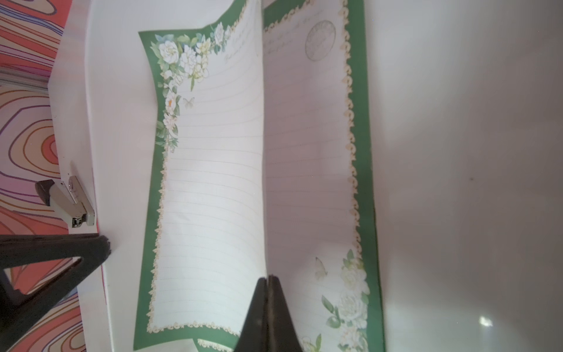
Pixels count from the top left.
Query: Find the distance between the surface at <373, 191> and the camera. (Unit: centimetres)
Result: About 10.6 cm from the camera.
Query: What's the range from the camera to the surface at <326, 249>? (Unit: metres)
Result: It's 0.123 m away.
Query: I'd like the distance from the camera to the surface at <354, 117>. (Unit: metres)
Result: The surface at <354, 117> sits about 0.106 m away.
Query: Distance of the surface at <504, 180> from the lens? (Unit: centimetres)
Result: Approximately 7.8 cm.
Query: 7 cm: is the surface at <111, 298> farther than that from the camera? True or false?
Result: True.
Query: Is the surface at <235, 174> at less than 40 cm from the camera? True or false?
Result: True.
